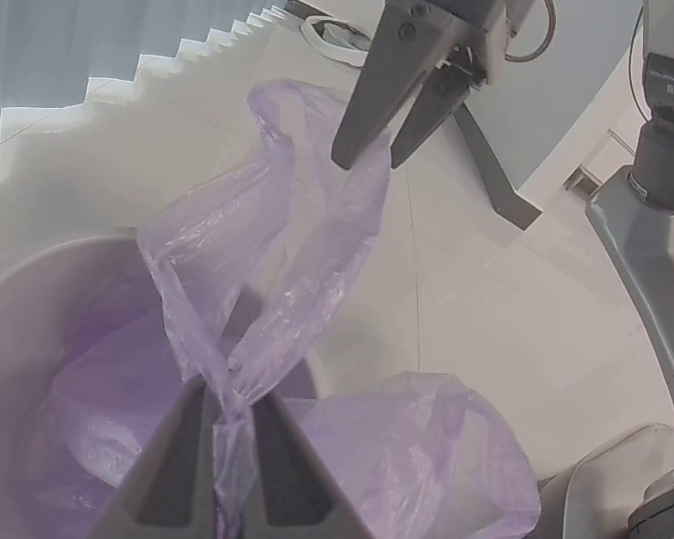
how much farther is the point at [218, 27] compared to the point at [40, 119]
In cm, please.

44.8 cm

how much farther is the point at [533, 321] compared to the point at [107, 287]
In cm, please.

71.5 cm

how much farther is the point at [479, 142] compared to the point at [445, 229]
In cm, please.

51.7 cm

